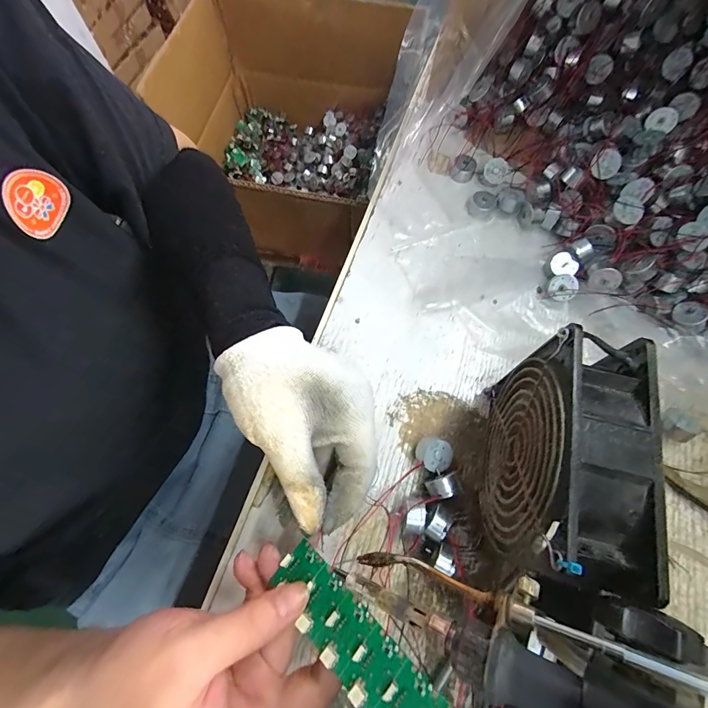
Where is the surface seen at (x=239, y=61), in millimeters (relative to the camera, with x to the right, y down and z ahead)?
(-204, -522, 656)

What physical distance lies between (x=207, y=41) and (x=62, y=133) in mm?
548

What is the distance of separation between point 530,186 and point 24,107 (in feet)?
1.257

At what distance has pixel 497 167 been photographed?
0.353 m

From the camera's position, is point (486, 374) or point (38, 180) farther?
point (486, 374)

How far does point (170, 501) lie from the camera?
1.156ft

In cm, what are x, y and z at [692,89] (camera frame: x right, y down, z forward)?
(31.0, -24.2, 33.7)

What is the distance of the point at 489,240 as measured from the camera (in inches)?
13.51

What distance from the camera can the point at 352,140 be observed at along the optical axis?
65.9 cm

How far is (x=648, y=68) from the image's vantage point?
1.139ft

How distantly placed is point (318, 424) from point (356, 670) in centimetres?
12.1

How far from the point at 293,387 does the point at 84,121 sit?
8.45 inches

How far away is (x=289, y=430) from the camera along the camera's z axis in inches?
8.04

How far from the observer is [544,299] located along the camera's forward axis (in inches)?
12.59

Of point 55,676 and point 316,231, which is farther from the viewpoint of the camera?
point 316,231

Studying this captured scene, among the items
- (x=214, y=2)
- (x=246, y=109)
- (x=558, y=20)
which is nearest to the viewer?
(x=558, y=20)

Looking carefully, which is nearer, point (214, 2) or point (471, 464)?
point (471, 464)

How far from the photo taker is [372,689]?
174mm

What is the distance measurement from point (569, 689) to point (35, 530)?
0.367 metres

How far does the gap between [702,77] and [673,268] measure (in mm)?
201

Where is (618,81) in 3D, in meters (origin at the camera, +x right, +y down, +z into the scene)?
(0.251, -0.259, 0.349)

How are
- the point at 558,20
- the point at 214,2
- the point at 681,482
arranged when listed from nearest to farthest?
the point at 681,482, the point at 558,20, the point at 214,2

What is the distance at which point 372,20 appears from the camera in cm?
53.4
